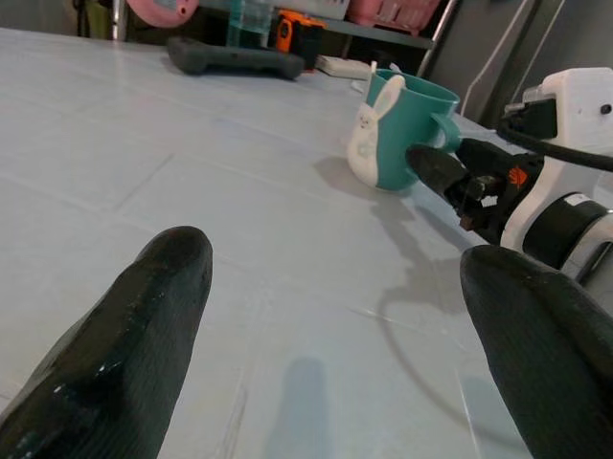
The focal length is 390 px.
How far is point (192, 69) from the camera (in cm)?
51.6
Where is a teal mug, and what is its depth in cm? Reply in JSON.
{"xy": [407, 110], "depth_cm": 31.8}
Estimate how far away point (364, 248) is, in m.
0.280
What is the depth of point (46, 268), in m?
0.196
